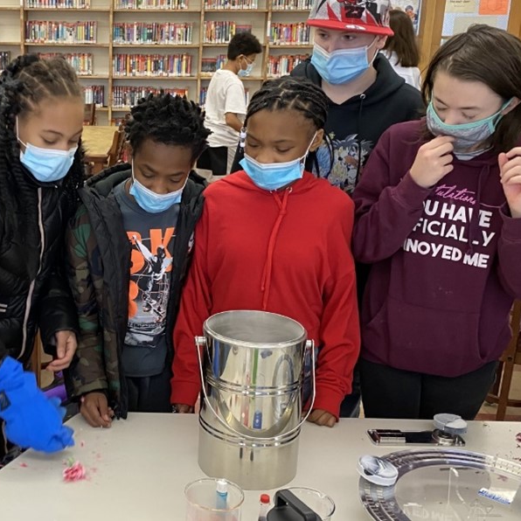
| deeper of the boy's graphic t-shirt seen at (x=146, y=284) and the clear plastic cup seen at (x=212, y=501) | boy's graphic t-shirt |
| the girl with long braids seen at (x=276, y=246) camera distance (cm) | 197 |
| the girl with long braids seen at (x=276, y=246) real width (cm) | 31 |
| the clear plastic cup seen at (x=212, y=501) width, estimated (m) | 0.09 |
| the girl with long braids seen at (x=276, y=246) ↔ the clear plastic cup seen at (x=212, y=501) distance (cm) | 60 |
